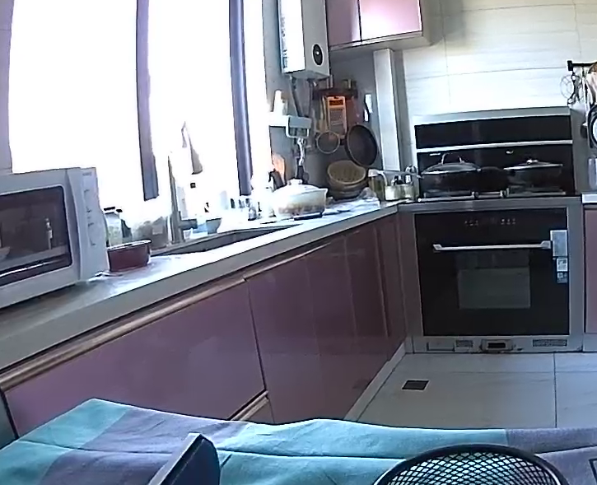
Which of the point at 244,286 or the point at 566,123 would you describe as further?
the point at 566,123

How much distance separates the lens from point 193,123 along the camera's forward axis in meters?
2.250

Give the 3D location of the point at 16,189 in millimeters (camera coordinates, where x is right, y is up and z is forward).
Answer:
(-565, 115, 891)

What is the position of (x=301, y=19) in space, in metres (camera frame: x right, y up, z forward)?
(-0.035, 1.196, 2.552)

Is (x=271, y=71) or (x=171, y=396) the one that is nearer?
(x=171, y=396)

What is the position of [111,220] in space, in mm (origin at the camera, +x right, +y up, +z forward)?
(-611, 82, 1569)

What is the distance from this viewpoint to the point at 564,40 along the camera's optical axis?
246.6 cm

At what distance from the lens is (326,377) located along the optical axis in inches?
66.63

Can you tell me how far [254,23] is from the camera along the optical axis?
8.150 ft

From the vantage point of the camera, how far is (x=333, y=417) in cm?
169.5

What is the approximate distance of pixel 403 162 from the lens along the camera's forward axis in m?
2.962

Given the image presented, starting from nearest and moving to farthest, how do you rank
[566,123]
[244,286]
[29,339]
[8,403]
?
[8,403] < [29,339] < [244,286] < [566,123]

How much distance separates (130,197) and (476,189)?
1676 millimetres

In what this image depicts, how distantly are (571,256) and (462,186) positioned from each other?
2.226 feet

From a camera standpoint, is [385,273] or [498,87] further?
[498,87]

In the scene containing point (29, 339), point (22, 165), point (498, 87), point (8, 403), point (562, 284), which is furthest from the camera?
point (498, 87)

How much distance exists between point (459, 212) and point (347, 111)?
999 mm

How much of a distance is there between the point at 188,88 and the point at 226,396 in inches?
60.13

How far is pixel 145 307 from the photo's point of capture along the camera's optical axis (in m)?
0.962

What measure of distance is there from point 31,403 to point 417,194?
7.829 ft

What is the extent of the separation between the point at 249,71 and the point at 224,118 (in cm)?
28.7

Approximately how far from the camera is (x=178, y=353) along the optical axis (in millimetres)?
1014

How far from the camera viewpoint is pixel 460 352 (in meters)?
2.467
